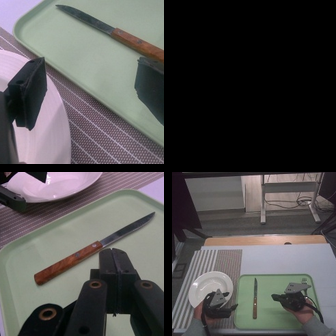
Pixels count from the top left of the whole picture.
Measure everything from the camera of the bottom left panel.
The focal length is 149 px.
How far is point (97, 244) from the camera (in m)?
0.208
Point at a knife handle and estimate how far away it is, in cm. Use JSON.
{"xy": [66, 264], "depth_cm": 19.4}
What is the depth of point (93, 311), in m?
0.055
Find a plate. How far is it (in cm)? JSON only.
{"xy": [56, 182], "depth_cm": 35.4}
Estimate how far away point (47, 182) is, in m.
0.357
